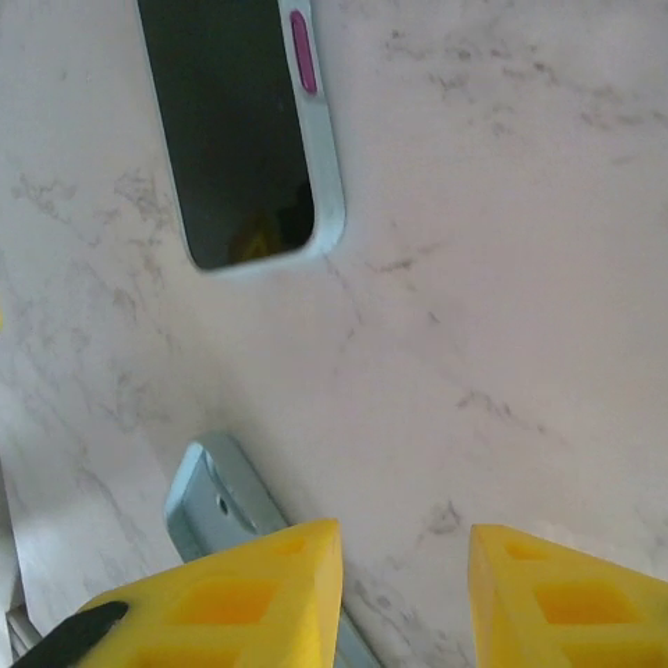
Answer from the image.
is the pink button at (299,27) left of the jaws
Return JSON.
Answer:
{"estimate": true}
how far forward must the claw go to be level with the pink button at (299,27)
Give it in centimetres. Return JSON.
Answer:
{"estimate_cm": 9.4}
